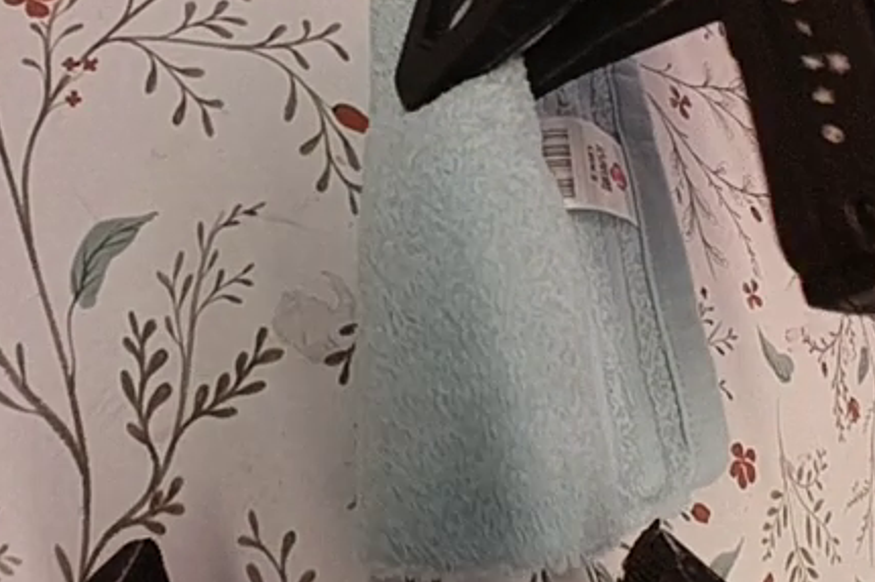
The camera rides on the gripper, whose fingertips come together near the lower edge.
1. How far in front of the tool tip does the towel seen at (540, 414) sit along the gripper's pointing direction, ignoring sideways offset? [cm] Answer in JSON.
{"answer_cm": 3.4}
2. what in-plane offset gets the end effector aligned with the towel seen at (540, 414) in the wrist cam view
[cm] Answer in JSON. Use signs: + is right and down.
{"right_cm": 2.7, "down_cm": -0.2}
